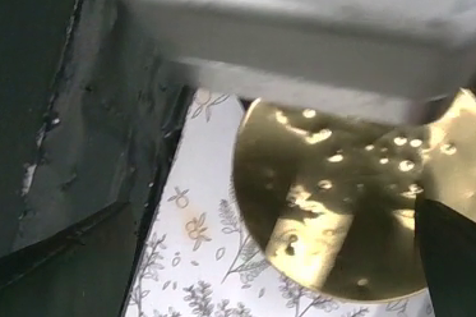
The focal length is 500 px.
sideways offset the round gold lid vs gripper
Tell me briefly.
1.6 centimeters to the right.

